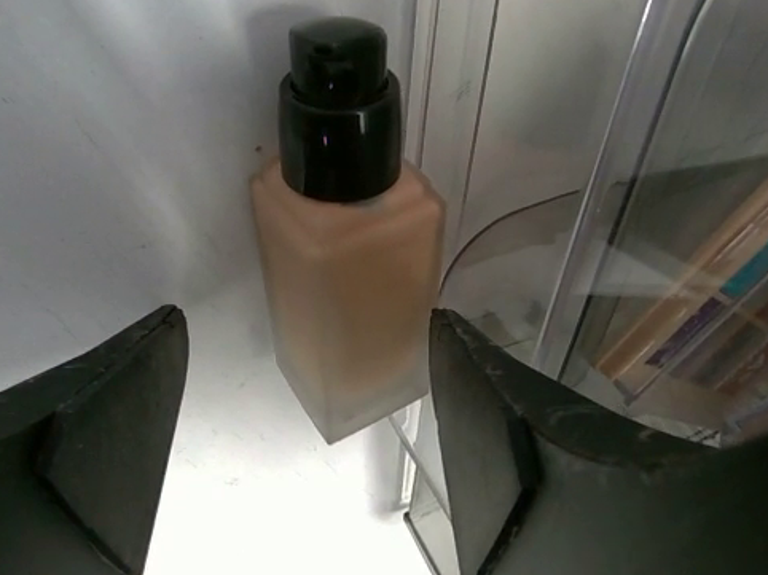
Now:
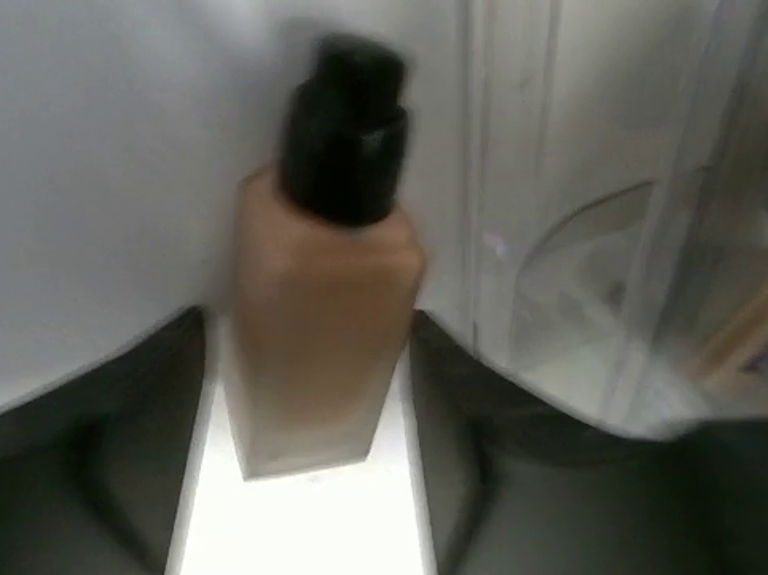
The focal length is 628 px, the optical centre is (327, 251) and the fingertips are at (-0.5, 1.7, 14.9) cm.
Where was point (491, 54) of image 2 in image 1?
[432, 66]
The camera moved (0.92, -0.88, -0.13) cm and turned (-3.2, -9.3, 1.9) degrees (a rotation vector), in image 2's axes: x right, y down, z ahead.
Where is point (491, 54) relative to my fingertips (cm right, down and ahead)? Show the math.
In image 1: (432, 66)
Lens distortion: small
Corrected for the turn = (432, 66) rotated by (3.2, 9.3, -1.9) degrees = (536, 13)
Shift in x = 536 - 491 = 45 px
Pixels from centre = 536 - 327 = 209 px
Depth = (focal length · move right - pixels from centre · move ahead) / shift = (628 · 0.92 - 209 · (-0.13)) / 45 = (577.76 - (-27.17)) / 45 = 604.93 / 45 = 13.4 cm
Right of the camera = (x - centre x) · depth / focal length = (491 - 327) · 13.4 / 628 = 3.5 cm
Down from the camera = (y - centre y) · depth / focal length = (54 - 251) · 13.4 / 628 = -4.2 cm
Offset = (right, down, depth) - fingertips = (3.5, -4.2, 13.4) - (-0.5, 1.7, 14.9) = (4.0, -5.9, -1.5) cm
Between the fingers? no
